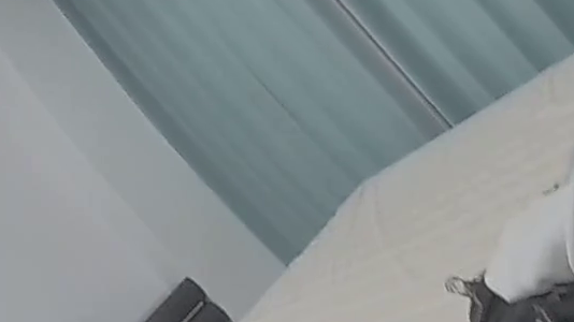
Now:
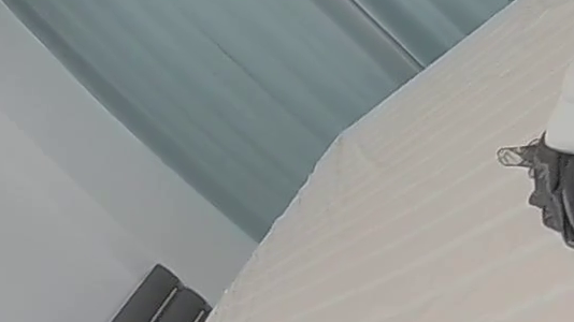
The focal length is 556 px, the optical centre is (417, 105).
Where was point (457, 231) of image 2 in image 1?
out of view
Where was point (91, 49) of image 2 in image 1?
[143, 69]
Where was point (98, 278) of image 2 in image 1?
[130, 284]
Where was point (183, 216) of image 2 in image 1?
[216, 234]
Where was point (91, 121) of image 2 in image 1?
[138, 136]
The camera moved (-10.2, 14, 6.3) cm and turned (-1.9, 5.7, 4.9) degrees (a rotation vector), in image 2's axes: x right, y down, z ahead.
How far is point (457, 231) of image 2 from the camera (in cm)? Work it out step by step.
Same point in image 1: out of view, so can't triangulate
Depth by eye ≈ 71.2 cm
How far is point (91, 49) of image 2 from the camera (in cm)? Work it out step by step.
Same point in image 1: (143, 69)
Lens distortion: too large to triangulate
Depth by eye ≈ 264.5 cm
